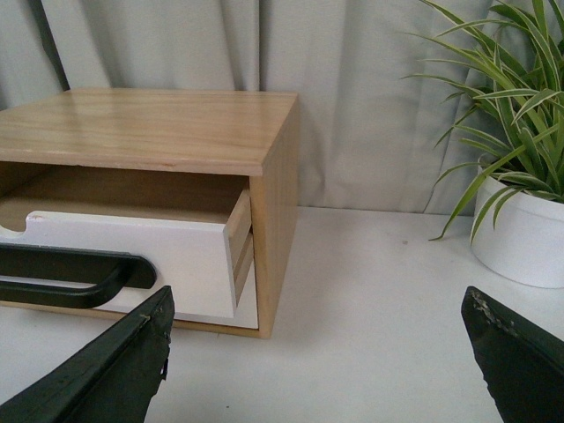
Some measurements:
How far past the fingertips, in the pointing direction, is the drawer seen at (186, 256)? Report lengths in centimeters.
Approximately 11 centimeters
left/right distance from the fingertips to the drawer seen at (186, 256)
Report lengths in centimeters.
7 centimeters to the left
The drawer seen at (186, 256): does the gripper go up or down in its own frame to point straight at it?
Down
